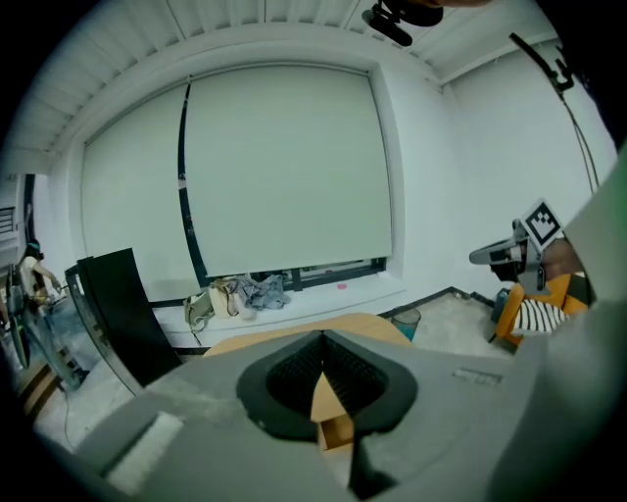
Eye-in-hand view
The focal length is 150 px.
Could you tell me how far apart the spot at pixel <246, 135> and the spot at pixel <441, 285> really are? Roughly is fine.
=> 241 cm.
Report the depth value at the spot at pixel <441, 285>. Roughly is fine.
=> 139 cm.
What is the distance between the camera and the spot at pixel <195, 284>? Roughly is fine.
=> 105 cm.
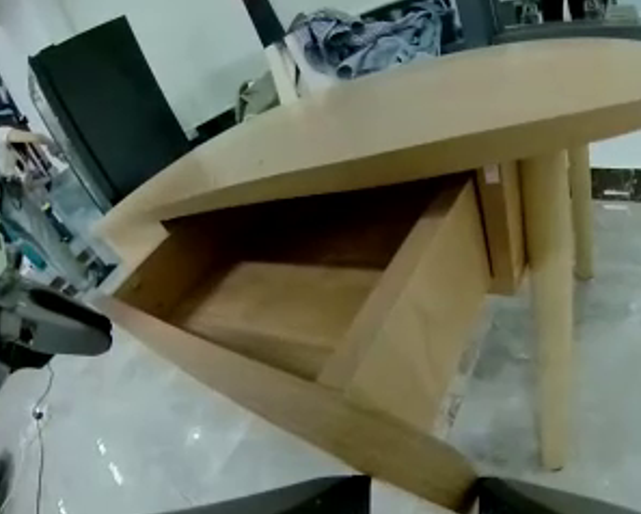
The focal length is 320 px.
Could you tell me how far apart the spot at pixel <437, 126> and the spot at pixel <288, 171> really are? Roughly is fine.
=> 8 cm.
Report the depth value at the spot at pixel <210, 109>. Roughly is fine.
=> 183 cm.
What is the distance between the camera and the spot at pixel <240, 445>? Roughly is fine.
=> 62 cm.
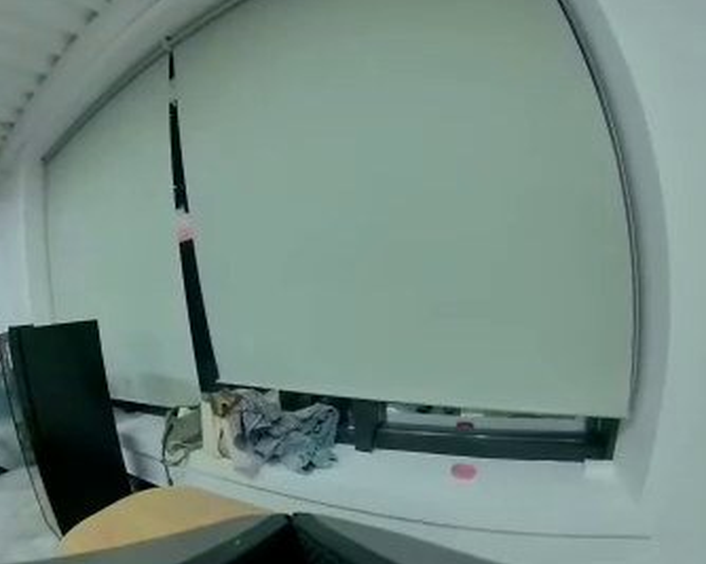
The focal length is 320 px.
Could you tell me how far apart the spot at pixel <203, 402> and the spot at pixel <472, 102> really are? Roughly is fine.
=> 147 cm.
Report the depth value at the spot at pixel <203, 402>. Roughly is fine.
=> 116 cm.
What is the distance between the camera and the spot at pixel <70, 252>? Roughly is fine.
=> 179 cm.
